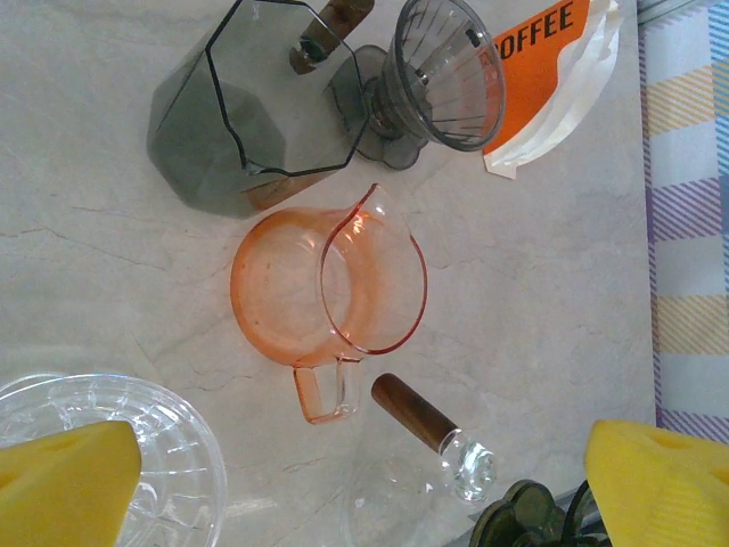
What distance separates the surface at column 152, row 372 from the camera? Reply in plain English.
Answer:
About 24.6 centimetres from the camera.
Report the depth value at the surface at column 423, row 497. Reply in plain English.
Answer:
The depth is 36.1 centimetres.
For the surface at column 299, row 516 and the surface at column 639, row 446, how much farther from the camera is the first? Reply in plain English.
Answer:
Looks like 21.7 centimetres.
Find the distance between the surface at column 455, row 258 and the camera. Reply in plain English.
Answer:
Around 40.2 centimetres.
Find the distance between the surface at column 423, row 497 and the surface at column 639, row 446. Reply in plain English.
Answer:
That's roughly 32.2 centimetres.
In three-dimensional space, how far apart are the surface at column 455, row 258 and the surface at column 299, row 516? Reply in plain English.
Answer:
The distance is about 24.2 centimetres.
